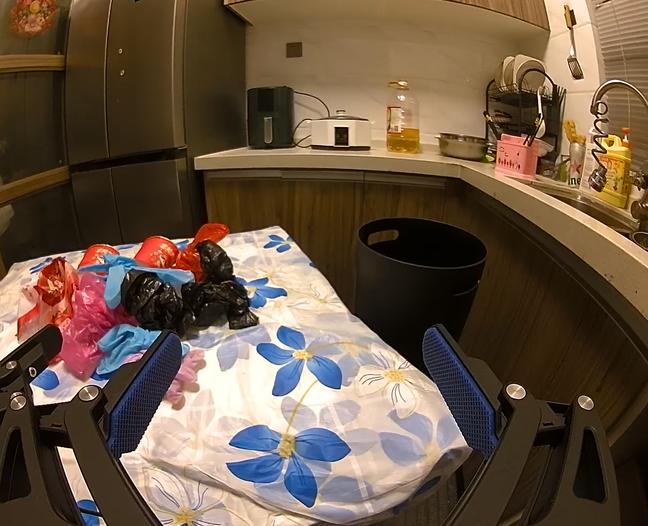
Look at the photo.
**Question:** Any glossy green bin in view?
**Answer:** no

**Question:** Locate an L-shaped counter with one point. Not visible? Then just say 'absent'.
**Answer:** (403, 160)

